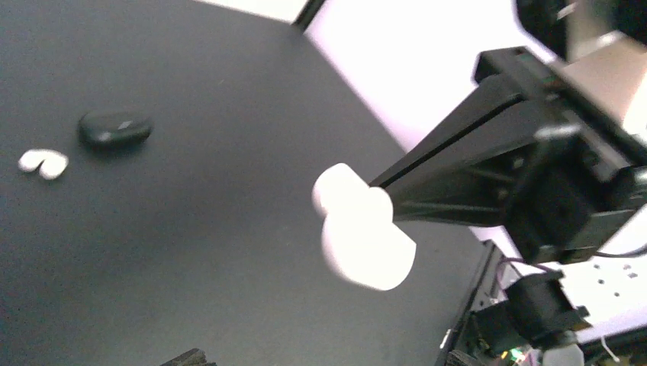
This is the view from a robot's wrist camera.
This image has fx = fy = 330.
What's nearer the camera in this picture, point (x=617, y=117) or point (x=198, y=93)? Point (x=617, y=117).
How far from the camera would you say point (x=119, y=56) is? Approximately 0.402 m.
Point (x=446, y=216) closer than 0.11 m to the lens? No.
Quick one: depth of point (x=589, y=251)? Approximately 0.144 m.
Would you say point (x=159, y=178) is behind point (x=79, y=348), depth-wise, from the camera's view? Yes.
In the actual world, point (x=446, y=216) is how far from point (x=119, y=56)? Approximately 0.427 m.
